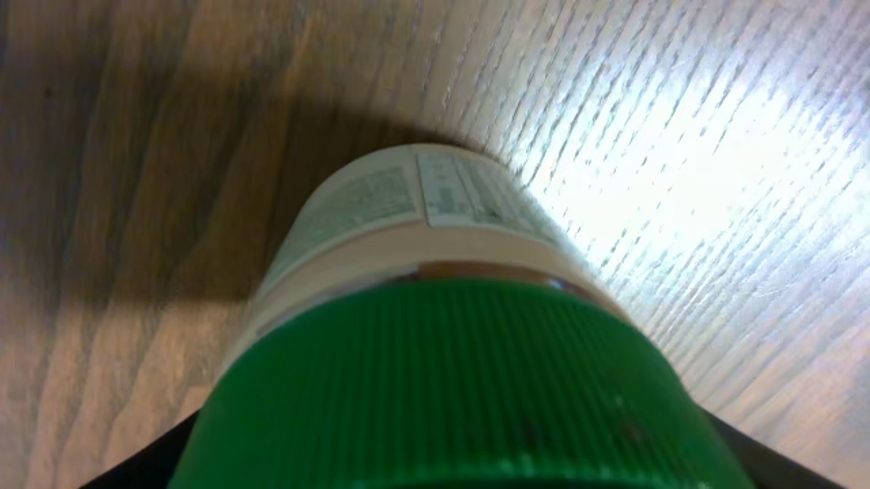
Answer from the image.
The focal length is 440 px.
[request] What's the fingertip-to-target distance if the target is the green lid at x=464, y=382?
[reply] 51 millimeters.
